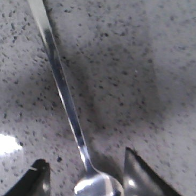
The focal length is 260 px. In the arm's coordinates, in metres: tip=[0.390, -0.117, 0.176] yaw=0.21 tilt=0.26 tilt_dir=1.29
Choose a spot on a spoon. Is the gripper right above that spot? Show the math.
Spoon: at (66, 98)
Spot straight below the gripper: (78, 141)
Error right in the image ≈ -0.007 m
Error up in the image ≈ 0.029 m
Image right, in the arm's axes = (cos(yaw), sin(yaw)) = (cos(0.21), sin(0.21)) = (0.978, 0.208)
Image up, in the arm's axes = (-sin(yaw), cos(yaw)) = (-0.208, 0.978)
Move = error right × image right + error up × image up = -0.007 × (0.978, 0.208) + 0.029 × (-0.208, 0.978) = (-0.013, 0.027) m
New position = tip + move = (0.390, -0.117) + (-0.013, 0.027) = (0.377, -0.090) m
Length of the move = √((-0.013)² + 0.027²) = 0.030 m
Lined up (within 0.02 m)? 0.030 ≥ 0.02, so no
